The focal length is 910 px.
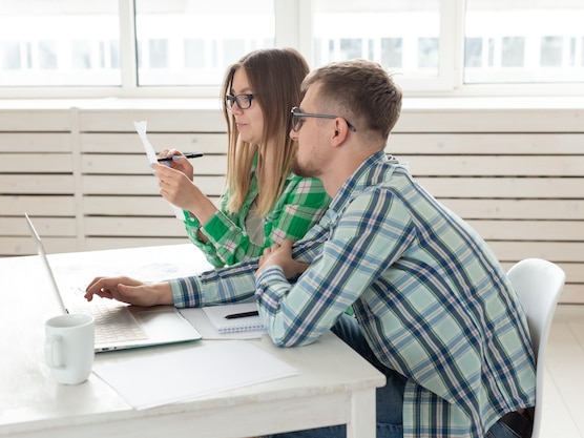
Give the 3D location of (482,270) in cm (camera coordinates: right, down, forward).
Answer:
(36, 10, 173)

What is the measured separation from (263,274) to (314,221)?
0.42m

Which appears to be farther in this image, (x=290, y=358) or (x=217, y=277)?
(x=217, y=277)

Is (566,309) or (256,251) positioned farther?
(566,309)

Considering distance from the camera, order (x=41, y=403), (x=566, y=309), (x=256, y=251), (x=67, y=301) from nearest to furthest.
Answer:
1. (x=41, y=403)
2. (x=67, y=301)
3. (x=256, y=251)
4. (x=566, y=309)

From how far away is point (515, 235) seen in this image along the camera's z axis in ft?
12.8

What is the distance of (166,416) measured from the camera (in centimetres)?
137

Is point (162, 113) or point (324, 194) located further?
point (162, 113)

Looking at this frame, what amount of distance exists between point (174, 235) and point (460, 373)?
8.39ft

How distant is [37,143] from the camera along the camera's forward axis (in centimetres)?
404

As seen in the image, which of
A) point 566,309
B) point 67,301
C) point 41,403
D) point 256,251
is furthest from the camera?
point 566,309

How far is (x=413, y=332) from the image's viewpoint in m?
1.68

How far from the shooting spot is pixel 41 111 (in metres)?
4.01

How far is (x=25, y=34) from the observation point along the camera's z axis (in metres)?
4.48

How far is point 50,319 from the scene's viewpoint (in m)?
1.45

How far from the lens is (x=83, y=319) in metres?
1.46

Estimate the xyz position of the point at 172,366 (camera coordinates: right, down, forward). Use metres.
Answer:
(-0.20, 0.24, 1.51)

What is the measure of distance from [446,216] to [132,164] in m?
2.50

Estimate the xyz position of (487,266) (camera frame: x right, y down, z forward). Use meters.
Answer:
(0.38, 0.09, 1.74)

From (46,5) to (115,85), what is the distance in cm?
51

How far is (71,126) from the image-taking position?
13.1 feet

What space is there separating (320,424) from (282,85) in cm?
108

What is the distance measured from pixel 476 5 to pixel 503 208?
3.34 feet
